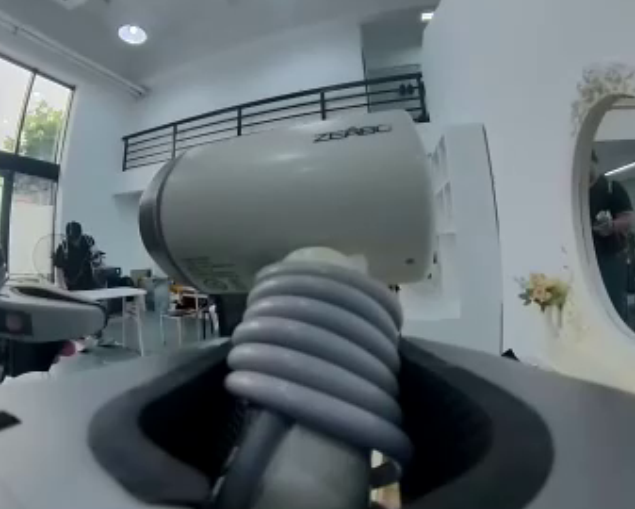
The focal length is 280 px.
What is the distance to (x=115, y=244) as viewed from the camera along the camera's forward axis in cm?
517.4

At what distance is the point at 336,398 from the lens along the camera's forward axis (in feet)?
0.262

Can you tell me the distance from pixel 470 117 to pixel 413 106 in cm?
235.4

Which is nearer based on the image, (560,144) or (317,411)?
(317,411)

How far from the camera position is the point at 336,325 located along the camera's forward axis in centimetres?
8.7

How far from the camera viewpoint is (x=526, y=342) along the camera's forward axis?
44.48 inches

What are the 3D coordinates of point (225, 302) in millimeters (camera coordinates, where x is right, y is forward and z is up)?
(-533, 1624, -289)

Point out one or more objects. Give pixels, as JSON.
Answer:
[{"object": "cord-wrapped handle", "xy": [321, 357]}]

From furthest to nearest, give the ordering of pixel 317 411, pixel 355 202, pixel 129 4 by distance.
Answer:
pixel 129 4
pixel 355 202
pixel 317 411

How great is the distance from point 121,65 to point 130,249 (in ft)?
12.931

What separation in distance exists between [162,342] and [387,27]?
6.014 meters

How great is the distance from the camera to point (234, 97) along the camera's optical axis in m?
4.375

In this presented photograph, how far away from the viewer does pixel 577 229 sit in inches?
26.18

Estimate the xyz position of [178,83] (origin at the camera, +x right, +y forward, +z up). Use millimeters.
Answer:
(-2880, 4715, 3367)

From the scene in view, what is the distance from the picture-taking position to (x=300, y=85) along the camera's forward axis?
13.331 feet

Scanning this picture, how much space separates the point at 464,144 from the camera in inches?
58.23

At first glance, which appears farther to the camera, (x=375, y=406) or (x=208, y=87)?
(x=208, y=87)

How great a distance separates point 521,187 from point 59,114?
679.2 cm
